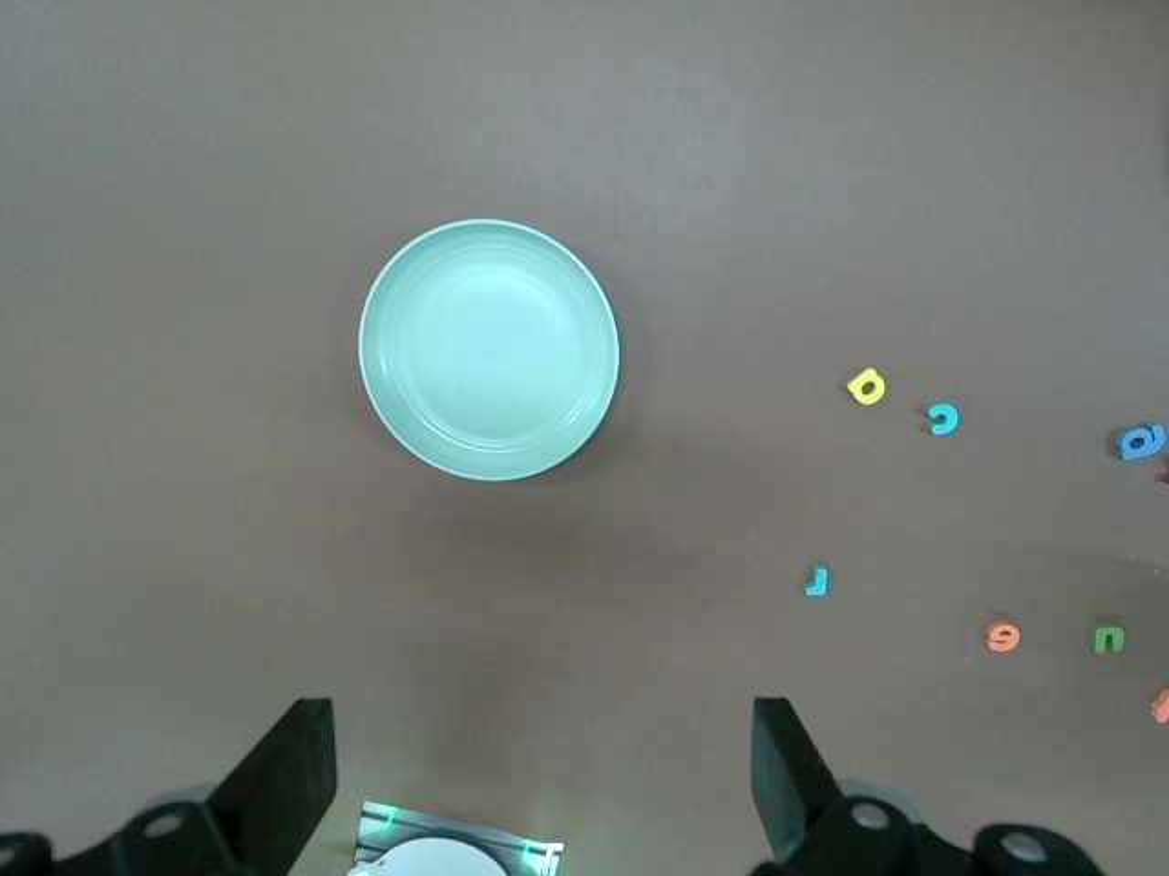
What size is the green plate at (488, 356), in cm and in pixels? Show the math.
Actual size ~ 19.5 cm
Edge pixels: (395, 256), (581, 442)
Size in the image = sqrt((581 - 395)**2 + (442 - 256)**2) = 263 px
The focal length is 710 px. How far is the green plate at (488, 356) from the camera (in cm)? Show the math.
Depth = focal length * actual size / size in the image = 710 * 19.5 / 263 = 52.6 cm
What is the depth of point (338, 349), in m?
0.564
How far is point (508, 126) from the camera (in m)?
0.518
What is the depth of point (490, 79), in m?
0.510
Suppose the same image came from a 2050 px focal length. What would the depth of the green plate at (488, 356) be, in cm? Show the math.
Depth = focal length * actual size / size in the image = 2050 * 19.5 / 263 = 152.0 cm
